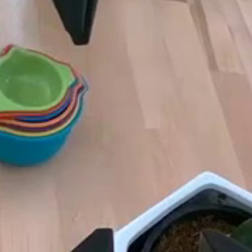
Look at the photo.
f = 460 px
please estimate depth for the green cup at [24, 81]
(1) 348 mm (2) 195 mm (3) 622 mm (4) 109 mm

1

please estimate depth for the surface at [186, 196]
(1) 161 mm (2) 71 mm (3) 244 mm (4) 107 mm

3

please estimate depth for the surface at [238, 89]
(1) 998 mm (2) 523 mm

2

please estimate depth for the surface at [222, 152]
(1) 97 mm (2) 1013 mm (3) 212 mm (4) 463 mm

4

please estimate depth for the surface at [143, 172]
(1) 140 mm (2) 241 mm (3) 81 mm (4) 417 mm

4

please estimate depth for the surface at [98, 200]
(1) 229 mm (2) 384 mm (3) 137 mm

2

